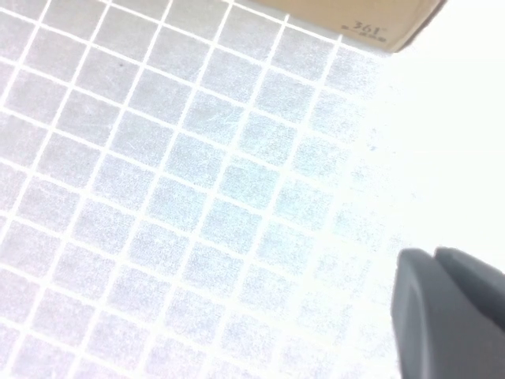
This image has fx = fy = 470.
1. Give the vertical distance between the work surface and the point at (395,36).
Its height is 3.1 centimeters.
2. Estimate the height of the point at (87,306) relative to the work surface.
Its height is 0.0 centimeters.
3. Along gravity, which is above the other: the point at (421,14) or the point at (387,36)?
It's the point at (421,14).
